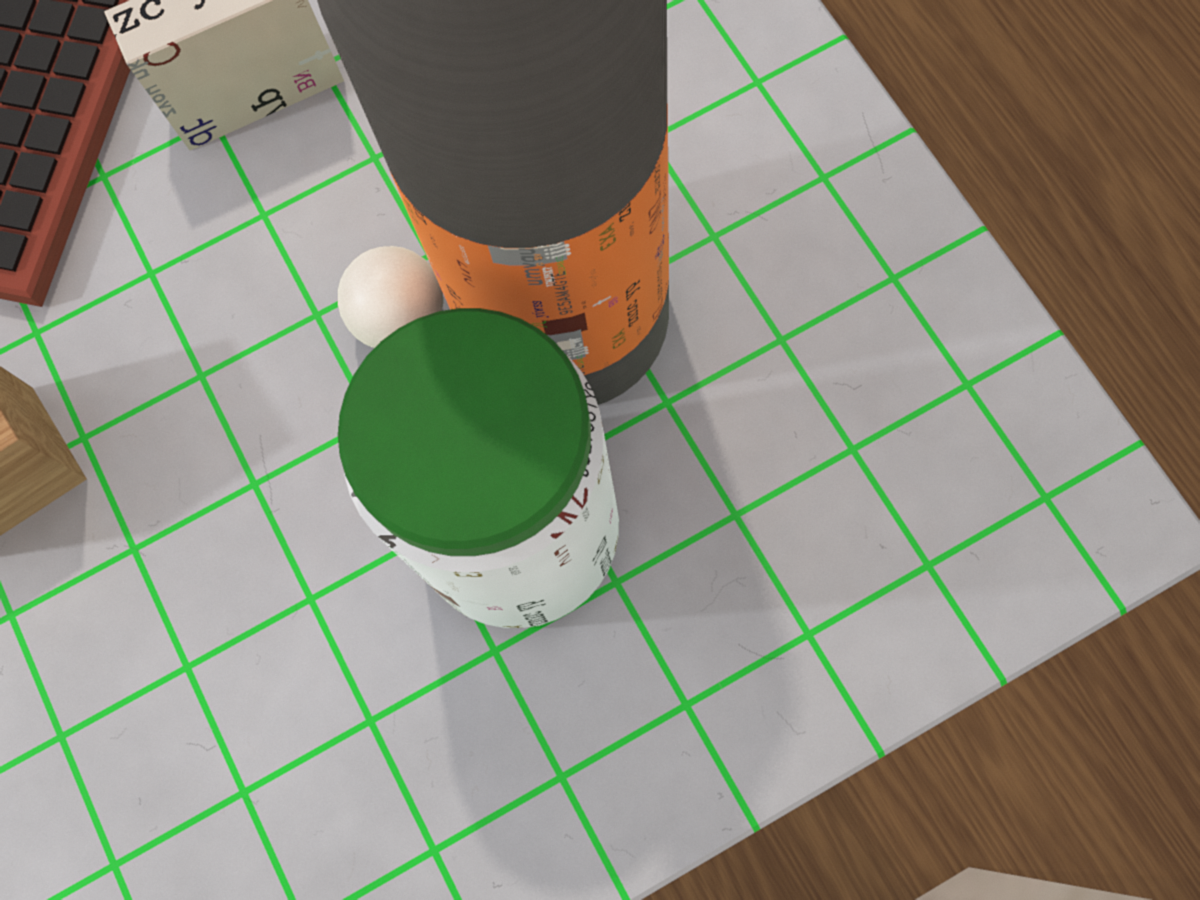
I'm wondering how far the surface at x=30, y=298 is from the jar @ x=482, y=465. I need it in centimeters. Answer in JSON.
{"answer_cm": 27.8}
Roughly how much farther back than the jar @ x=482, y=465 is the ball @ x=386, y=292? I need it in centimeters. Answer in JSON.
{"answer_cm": 12.8}
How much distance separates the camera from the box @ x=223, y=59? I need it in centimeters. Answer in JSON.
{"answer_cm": 51.8}
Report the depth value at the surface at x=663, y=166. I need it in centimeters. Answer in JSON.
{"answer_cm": 38.5}
